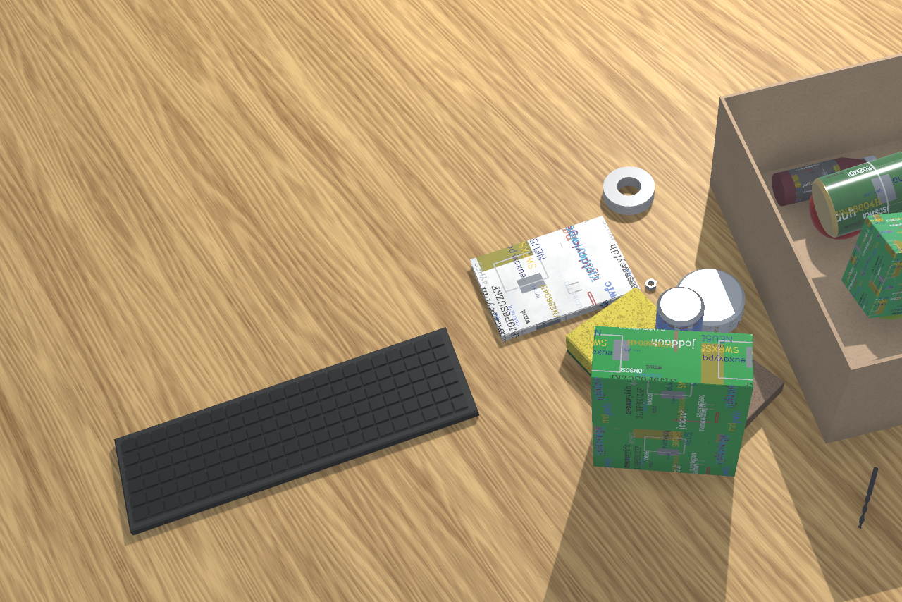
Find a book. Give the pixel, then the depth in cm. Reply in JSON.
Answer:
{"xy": [553, 278], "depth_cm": 147.5}

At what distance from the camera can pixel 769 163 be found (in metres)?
1.526

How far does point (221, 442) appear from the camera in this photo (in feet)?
4.572

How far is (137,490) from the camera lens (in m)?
1.372

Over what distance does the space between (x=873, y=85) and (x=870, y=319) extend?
11.69 inches

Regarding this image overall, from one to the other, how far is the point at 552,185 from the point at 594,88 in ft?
0.617

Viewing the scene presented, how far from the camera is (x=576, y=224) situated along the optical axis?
1518 mm

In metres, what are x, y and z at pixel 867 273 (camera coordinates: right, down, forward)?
(0.463, -0.030, 1.278)

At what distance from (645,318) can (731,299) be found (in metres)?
0.108

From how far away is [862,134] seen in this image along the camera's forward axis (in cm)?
151.9

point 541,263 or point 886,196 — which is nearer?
point 886,196

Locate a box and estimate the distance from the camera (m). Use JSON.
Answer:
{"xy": [670, 399], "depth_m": 1.179}

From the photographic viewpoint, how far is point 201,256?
5.177ft

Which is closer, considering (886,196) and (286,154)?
(886,196)

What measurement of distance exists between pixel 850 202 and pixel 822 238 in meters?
0.141

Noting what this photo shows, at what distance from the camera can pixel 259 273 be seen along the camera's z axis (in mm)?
1550

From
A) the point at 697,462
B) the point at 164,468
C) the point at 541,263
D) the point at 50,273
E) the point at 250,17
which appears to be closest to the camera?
the point at 697,462

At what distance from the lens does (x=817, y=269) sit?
1.447m

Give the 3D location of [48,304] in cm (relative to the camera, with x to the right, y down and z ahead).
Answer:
(-54.7, 0.5, 156.2)
